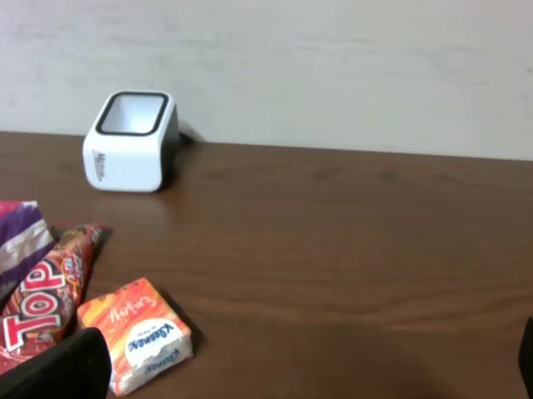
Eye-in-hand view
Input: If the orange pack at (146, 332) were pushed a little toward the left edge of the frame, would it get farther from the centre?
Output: yes
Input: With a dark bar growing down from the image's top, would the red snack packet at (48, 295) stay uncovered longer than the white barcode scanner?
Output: yes
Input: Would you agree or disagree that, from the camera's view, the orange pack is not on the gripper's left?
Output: disagree
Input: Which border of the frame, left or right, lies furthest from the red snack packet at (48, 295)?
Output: right
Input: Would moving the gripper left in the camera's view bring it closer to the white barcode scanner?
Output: yes
